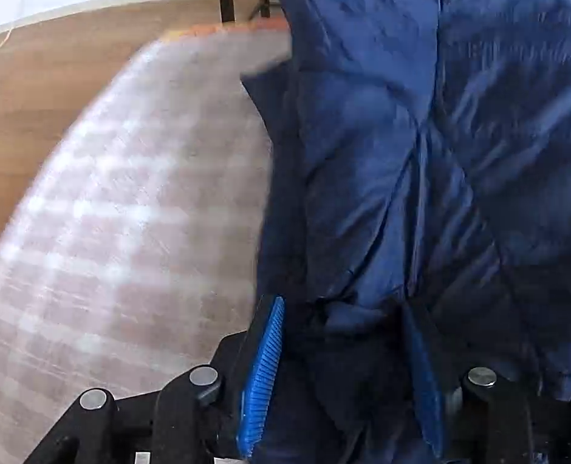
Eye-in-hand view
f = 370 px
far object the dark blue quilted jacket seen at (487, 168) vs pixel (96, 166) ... pixel (96, 166)
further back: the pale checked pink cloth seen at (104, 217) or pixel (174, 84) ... pixel (174, 84)
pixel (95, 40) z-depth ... 102.1 centimetres
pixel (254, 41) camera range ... 28.9 centimetres
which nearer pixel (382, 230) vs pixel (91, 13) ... pixel (382, 230)
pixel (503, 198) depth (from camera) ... 10.8 centimetres
